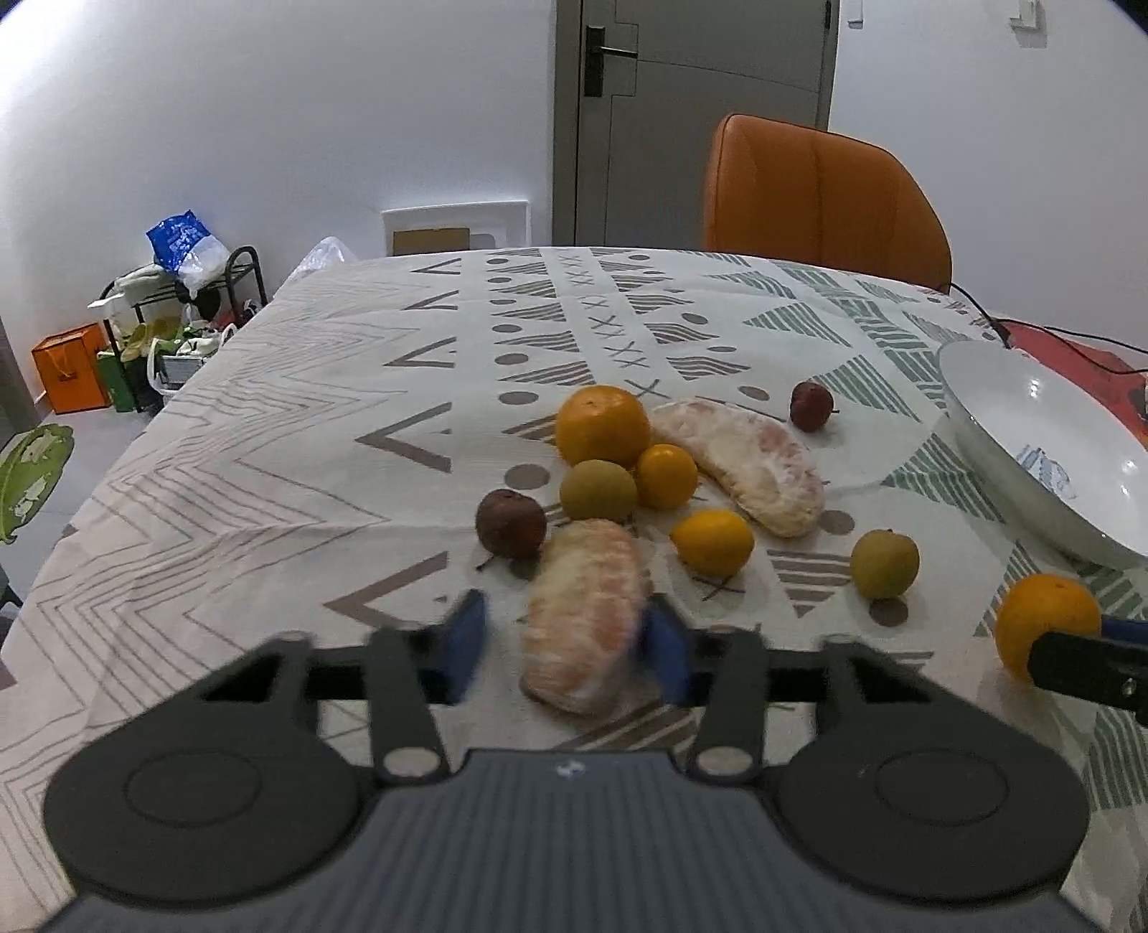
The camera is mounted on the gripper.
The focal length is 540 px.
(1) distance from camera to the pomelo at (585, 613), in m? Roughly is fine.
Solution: I'd say 0.13 meters.
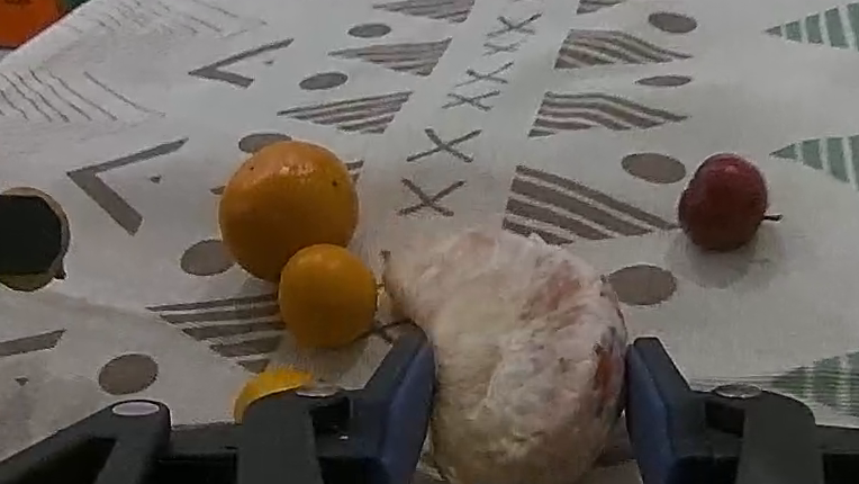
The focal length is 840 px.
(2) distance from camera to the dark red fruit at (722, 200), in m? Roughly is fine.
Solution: I'd say 0.21 meters.
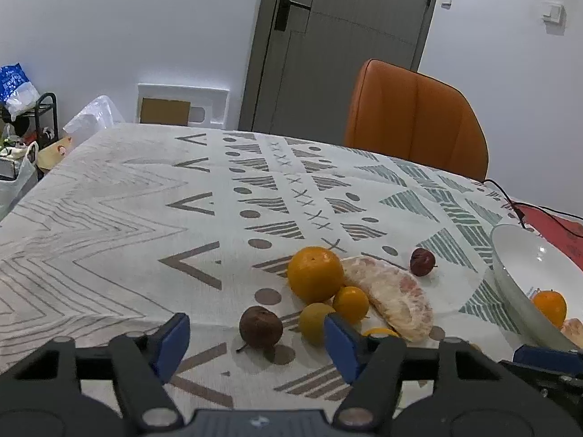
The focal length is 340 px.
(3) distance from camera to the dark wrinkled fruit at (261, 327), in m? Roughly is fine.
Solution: I'd say 0.18 meters.
